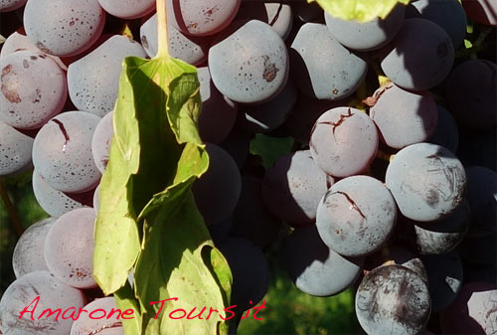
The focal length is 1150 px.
**Before I do anything, I need to know how wide the dark purple grape at pixel x=249, y=64 is. Tell me briefly.**
The width across the dark purple grape at pixel x=249, y=64 works out to 0.7 inches.

